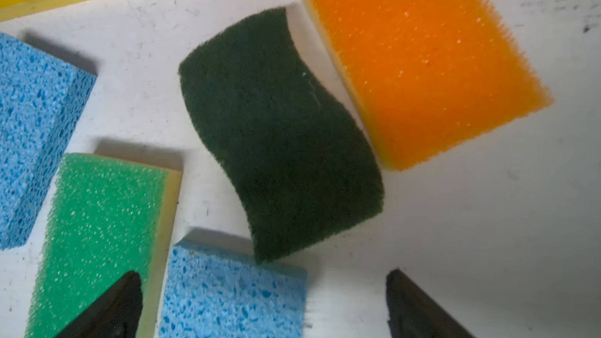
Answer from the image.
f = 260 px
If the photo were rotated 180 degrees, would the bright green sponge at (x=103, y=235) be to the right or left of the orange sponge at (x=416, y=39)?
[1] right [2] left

1

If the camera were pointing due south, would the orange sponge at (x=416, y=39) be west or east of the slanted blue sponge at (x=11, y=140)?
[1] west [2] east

1

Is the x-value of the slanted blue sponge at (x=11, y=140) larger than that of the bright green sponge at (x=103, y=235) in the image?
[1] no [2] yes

1

